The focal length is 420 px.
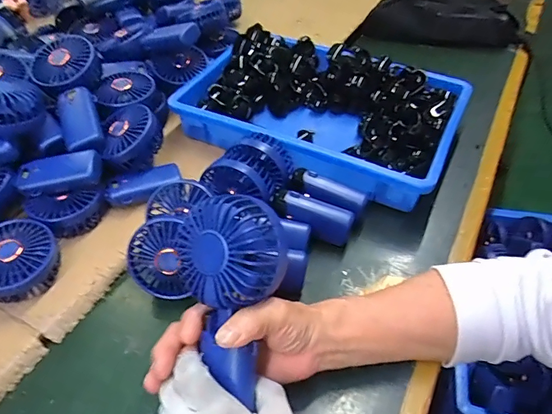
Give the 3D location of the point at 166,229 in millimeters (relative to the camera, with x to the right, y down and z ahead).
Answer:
(-111, 23, 427)

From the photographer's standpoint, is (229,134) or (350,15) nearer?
(229,134)

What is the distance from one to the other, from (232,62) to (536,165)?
4.885ft

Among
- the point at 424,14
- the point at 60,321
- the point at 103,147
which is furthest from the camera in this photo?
the point at 424,14

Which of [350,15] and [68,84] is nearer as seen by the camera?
[68,84]

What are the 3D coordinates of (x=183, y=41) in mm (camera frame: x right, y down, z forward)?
(-134, -238, 604)

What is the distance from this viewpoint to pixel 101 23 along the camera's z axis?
766 millimetres

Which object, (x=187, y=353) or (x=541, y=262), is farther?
(x=541, y=262)

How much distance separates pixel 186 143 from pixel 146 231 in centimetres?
22.3

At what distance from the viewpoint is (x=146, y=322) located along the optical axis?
43.7 cm

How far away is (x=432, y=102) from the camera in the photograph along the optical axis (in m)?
0.589

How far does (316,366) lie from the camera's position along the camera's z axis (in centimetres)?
36.0

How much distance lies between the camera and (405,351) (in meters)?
0.377

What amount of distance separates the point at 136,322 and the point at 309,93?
0.416 metres

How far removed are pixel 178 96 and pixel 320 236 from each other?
0.284 metres

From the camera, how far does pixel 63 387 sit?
39.8cm

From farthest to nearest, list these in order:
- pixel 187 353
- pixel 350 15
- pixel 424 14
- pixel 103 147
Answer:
pixel 350 15 > pixel 424 14 > pixel 103 147 > pixel 187 353

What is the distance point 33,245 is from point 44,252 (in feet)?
0.055

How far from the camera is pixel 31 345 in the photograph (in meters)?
0.414

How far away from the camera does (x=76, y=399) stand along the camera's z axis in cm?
39.0

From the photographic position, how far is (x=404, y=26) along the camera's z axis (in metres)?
0.820

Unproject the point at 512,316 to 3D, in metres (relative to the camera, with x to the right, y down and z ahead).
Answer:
(0.206, 0.095, 0.380)

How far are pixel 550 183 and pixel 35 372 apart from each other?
185.3cm
